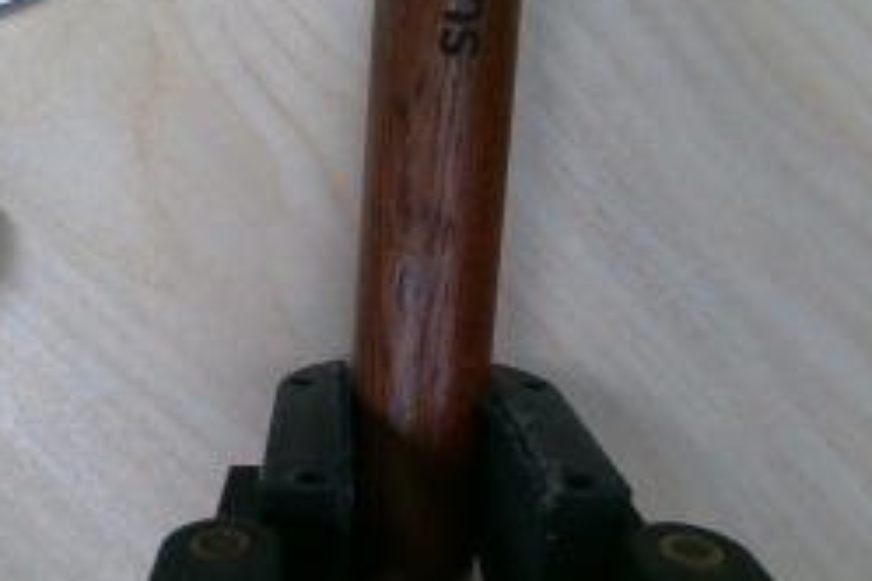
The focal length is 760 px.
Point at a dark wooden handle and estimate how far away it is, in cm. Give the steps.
Location: (436, 211)
Endpoints: (361, 276), (493, 286)
Apparent size = √((493 − 361)² + (286 − 276)²) = 132 px
Physical size ≈ 1.4 cm
Distance = focal length × physical size ÷ apparent size = 760 × 1.4 ÷ 132 = 8.1 cm
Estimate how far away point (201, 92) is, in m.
0.11
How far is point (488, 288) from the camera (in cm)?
8.1
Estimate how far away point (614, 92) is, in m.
0.11
